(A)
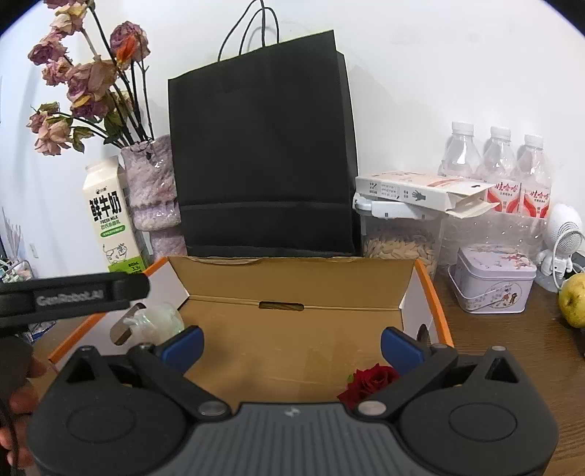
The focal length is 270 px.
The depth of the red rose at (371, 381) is 7 inches.
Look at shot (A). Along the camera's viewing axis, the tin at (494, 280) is 10 inches out.
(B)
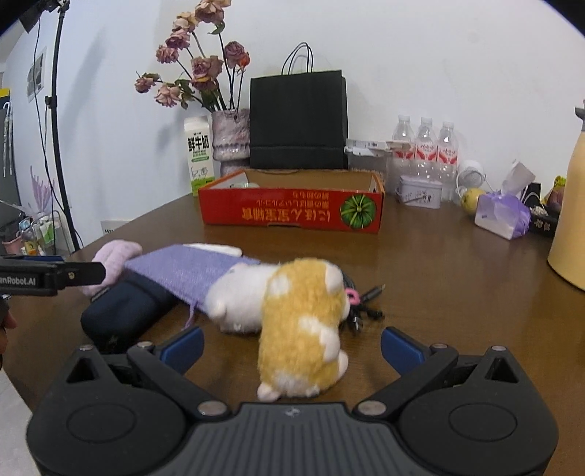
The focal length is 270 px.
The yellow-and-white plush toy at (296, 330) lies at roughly 6 inches from the camera.
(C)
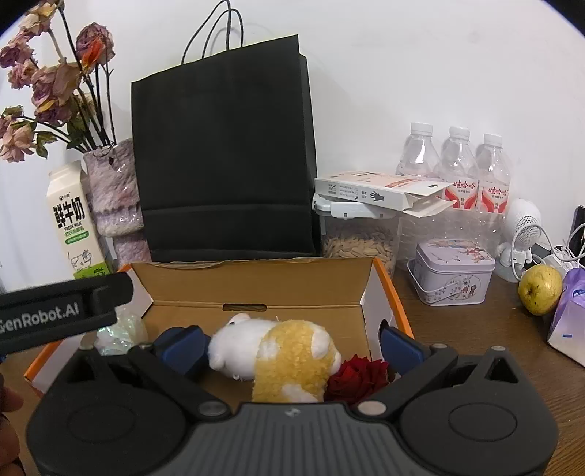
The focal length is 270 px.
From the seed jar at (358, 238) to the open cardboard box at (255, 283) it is 6 inches.
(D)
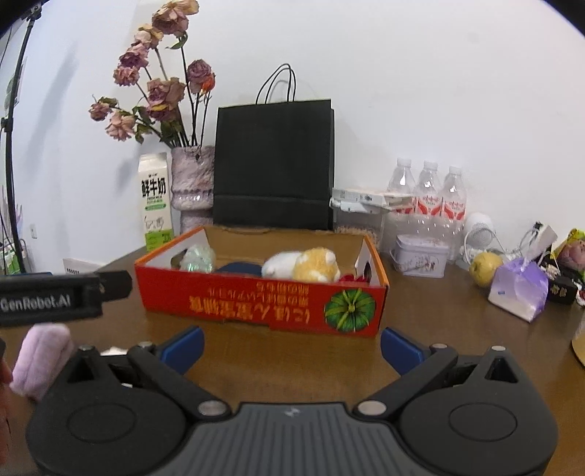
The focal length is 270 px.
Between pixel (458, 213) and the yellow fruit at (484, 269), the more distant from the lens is pixel (458, 213).
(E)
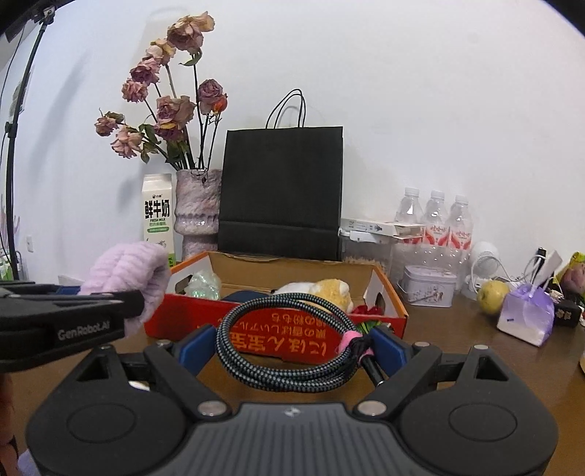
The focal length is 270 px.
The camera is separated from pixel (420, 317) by 17 inches.
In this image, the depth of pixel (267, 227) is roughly 21 inches.
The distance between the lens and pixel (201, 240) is 23 inches.
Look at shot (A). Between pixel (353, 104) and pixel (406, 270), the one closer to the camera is pixel (406, 270).
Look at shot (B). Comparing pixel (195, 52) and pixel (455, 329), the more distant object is pixel (195, 52).
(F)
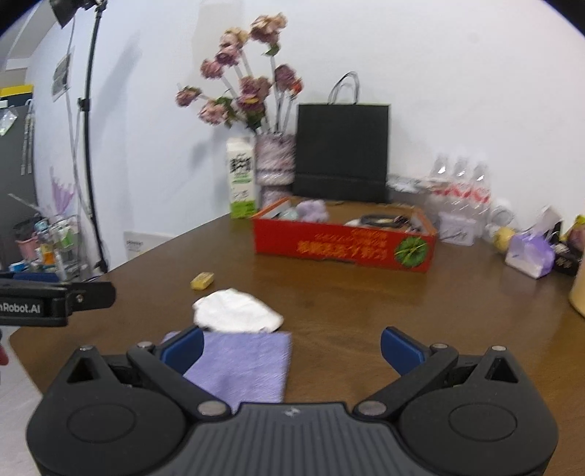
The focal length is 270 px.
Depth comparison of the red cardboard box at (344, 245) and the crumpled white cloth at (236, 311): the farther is the red cardboard box.
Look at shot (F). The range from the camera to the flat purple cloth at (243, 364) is 9 inches.
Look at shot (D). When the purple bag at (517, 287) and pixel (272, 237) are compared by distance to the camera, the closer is the purple bag at (517, 287).
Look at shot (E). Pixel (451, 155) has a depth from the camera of 20 inches.
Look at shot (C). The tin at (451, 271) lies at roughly 12 inches from the camera.
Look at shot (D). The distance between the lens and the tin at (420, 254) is 19 inches.
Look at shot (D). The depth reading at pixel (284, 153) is 20 inches.
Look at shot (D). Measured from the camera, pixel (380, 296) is 11 inches away.
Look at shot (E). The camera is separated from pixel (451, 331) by 15 inches.
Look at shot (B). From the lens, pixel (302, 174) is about 25 inches away.
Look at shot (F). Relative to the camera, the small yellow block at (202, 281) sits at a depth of 15 inches.
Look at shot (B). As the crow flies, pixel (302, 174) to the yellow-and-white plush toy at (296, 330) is 21 inches.
